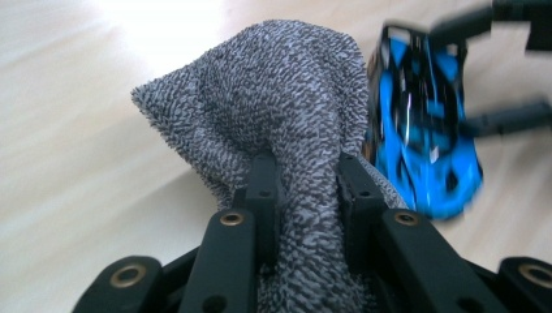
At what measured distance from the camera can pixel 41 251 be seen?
13.6cm

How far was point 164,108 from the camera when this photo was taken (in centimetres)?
9.4

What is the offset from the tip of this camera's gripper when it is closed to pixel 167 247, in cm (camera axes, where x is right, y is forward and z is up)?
(-6.6, 3.2, -3.9)

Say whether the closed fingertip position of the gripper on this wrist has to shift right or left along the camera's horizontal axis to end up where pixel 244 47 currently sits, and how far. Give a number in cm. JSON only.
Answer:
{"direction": "left", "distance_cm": 2.0}

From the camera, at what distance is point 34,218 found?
5.64 inches

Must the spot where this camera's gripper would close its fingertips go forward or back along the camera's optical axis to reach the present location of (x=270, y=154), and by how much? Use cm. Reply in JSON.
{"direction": "back", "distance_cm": 2.3}

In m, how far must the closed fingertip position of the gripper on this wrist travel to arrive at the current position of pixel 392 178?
0.077

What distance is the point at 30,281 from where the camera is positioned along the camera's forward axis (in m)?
0.130

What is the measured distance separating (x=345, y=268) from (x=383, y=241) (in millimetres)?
14

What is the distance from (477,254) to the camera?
0.167m

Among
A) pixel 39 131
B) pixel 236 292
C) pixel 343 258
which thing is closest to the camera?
pixel 236 292

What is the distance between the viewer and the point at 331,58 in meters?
0.099

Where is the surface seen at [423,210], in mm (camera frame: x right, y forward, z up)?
(83, 159, -30)

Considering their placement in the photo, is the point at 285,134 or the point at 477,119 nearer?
the point at 285,134

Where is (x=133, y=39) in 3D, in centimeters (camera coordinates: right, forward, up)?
(-11.1, 21.8, 9.1)

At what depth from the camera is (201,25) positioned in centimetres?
23.9

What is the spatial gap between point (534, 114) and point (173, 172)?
21.1cm

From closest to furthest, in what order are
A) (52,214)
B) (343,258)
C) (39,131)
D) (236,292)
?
(236,292) → (343,258) → (52,214) → (39,131)

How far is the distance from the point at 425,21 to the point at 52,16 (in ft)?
1.114

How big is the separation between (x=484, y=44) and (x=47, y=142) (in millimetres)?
382

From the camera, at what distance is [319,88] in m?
0.087

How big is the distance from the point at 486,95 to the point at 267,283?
265 mm

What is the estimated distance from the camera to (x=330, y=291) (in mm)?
69

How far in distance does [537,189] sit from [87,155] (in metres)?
0.297

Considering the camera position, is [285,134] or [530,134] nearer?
[285,134]

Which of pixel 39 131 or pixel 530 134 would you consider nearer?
pixel 39 131

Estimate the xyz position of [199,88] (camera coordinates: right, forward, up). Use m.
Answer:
(-0.026, 0.096, 0.023)
